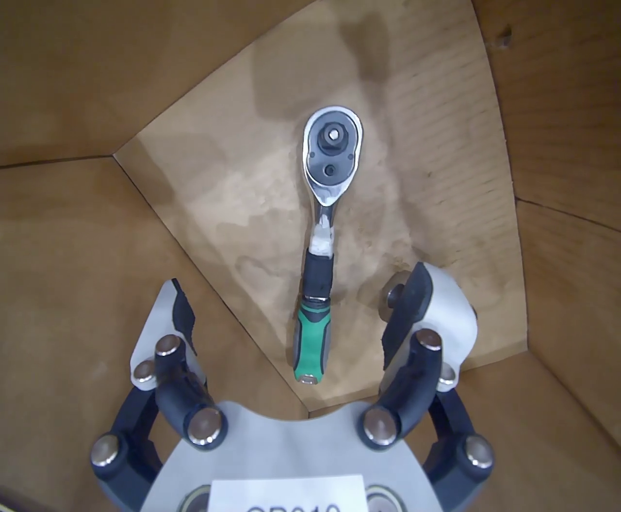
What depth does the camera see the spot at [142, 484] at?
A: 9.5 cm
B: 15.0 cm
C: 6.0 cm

C

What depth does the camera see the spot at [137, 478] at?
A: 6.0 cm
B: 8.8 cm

A

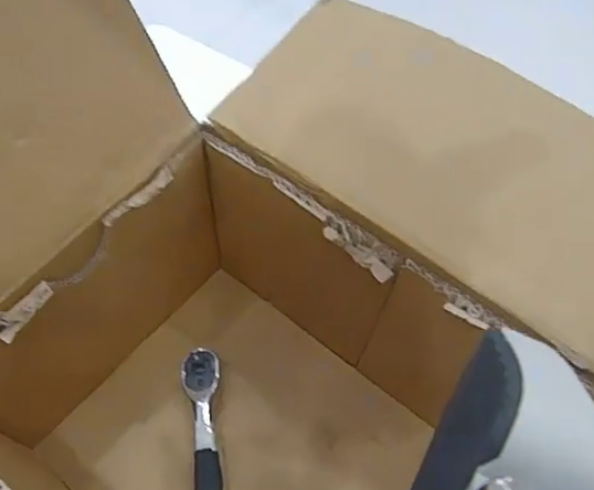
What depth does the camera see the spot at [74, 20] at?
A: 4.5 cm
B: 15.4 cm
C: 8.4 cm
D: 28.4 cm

D

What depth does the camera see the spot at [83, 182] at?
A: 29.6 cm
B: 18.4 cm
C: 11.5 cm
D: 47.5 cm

A

